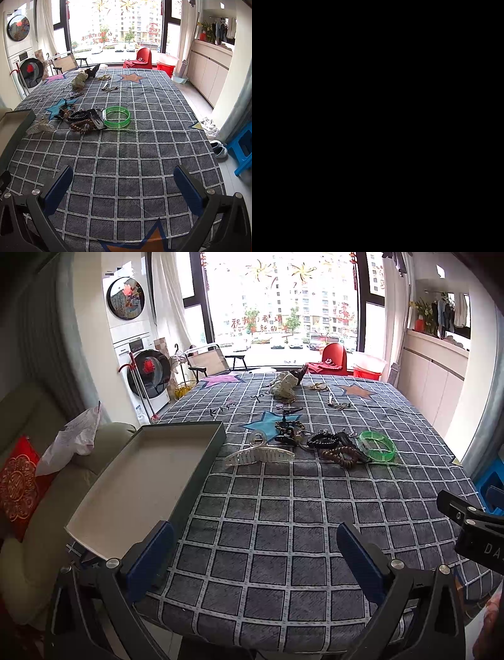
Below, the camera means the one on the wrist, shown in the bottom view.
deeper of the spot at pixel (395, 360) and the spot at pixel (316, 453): The spot at pixel (395, 360).
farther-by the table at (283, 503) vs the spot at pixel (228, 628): 112mm.
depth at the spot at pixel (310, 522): 223mm.
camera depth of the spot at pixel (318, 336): 1765mm.
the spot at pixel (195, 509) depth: 254mm.
